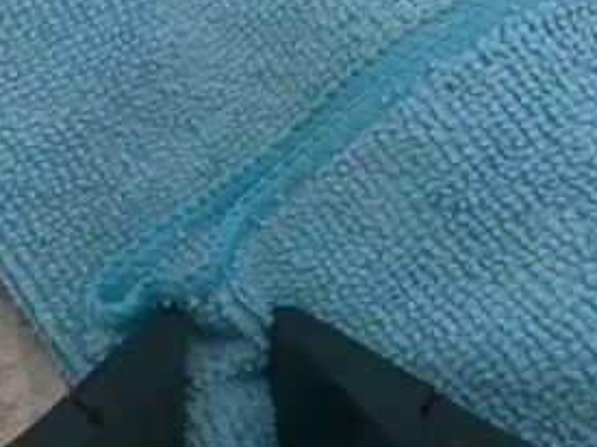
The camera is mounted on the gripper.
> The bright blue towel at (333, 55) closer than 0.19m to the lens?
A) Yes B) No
A) Yes
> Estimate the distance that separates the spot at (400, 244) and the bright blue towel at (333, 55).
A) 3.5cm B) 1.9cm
A) 3.5cm
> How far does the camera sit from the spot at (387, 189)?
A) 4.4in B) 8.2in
A) 4.4in
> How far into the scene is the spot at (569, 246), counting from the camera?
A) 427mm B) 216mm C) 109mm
C) 109mm
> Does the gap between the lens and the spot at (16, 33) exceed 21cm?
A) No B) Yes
A) No
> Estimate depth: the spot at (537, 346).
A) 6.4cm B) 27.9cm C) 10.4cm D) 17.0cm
C) 10.4cm
